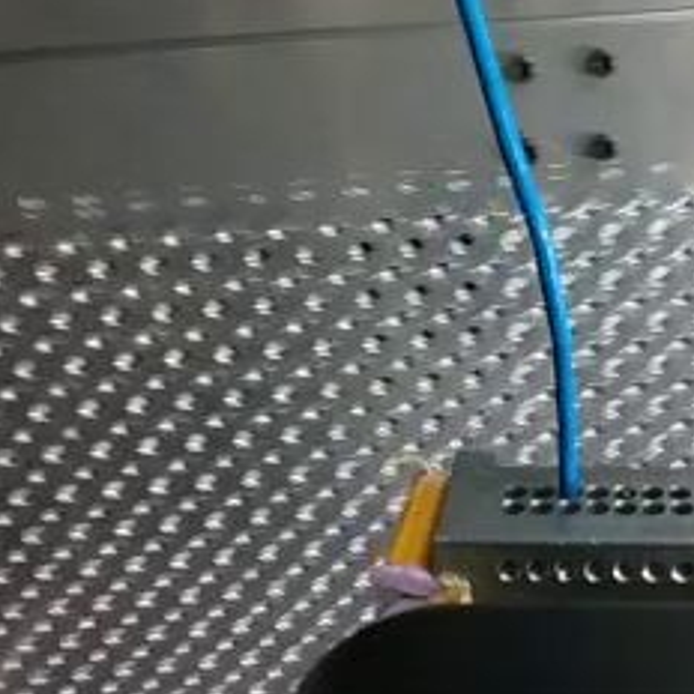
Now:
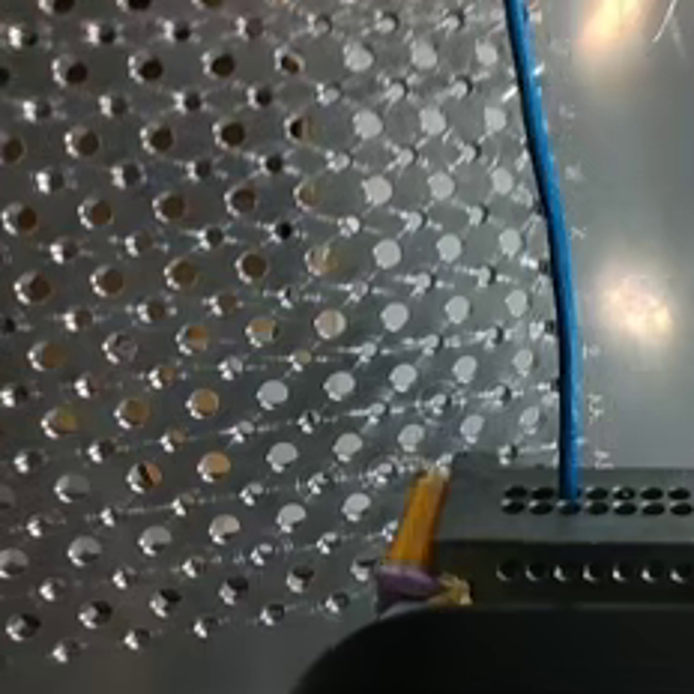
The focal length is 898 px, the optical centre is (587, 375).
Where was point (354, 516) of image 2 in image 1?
out of view
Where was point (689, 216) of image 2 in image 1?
out of view
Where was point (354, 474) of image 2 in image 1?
out of view
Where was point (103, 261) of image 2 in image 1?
out of view
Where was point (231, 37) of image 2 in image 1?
out of view
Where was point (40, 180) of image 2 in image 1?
out of view
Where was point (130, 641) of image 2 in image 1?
out of view
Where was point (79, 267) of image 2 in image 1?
out of view
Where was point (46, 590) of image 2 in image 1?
out of view
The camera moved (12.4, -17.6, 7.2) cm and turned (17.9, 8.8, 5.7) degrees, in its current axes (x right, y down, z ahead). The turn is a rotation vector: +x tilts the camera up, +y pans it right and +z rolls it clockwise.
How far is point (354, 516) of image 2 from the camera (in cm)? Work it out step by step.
In image 1: out of view, so can't triangulate
Depth by eye ≈ 28.9 cm
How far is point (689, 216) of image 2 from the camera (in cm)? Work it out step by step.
In image 1: out of view, so can't triangulate
Depth by eye ≈ 30.7 cm
